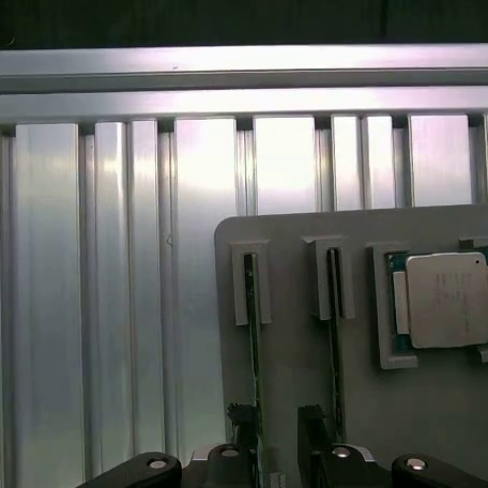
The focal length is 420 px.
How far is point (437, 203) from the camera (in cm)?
21.4
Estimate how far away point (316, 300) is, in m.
0.19
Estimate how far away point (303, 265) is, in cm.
20.4
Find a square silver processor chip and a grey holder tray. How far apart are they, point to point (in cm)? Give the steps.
Square silver processor chip: pixel (448, 309), depth ≈ 19.1 cm
Grey holder tray: pixel (475, 407), depth ≈ 20.3 cm
Difference in the image plane ≈ 5.2 cm
Depth difference = 20.3 - 19.1 = 1.2 cm
Distance = sqrt(difference in the image plane^2 + depth difference^2) = sqrt(5.2^2 + 1.2^2) = 5.3 cm
